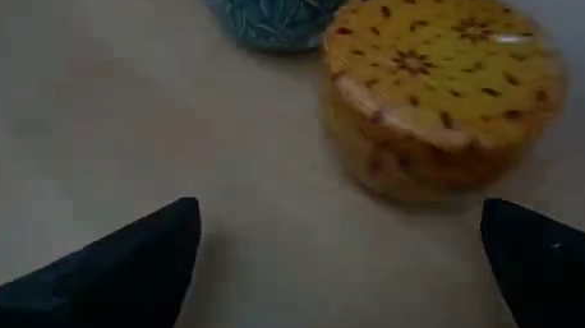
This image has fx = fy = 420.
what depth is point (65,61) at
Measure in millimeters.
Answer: 160
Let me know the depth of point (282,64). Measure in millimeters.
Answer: 156
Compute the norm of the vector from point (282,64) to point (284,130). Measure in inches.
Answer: 1.3
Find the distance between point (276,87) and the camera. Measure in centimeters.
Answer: 15.0
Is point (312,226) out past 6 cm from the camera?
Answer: Yes
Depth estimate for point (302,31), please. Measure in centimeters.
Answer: 14.2
